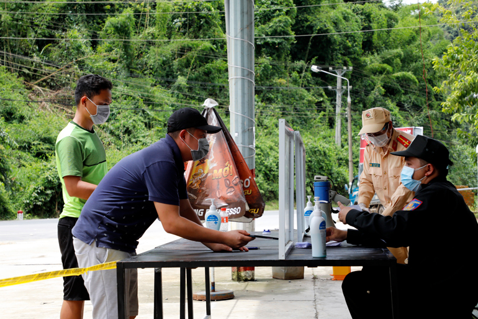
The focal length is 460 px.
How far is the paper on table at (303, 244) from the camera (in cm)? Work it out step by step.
Opposite edges: (294, 245), (311, 245)
True size ≈ 11.4 cm
Apparent size = 311 - 294 = 17 px
Depth = focal length * true size / apparent size = 460 * 11.4 / 17 = 308.5 cm
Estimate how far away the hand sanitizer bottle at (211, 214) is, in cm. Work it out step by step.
Opposite edges: (212, 198), (212, 229)
True size ≈ 24.5 cm
Apparent size = 229 - 198 = 31 px
Depth = focal length * true size / apparent size = 460 * 24.5 / 31 = 363.5 cm
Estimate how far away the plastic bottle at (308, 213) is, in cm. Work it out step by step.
Opposite edges: (310, 195), (305, 235)
True size ≈ 29.7 cm
Apparent size = sqrt((310 - 305)^2 + (235 - 195)^2) = 40 px
Depth = focal length * true size / apparent size = 460 * 29.7 / 40 = 341.6 cm
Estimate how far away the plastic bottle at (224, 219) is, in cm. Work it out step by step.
Opposite edges: (224, 207), (223, 231)
True size ≈ 19.4 cm
Apparent size = sqrt((224 - 223)^2 + (231 - 207)^2) = 24 px
Depth = focal length * true size / apparent size = 460 * 19.4 / 24 = 371.8 cm
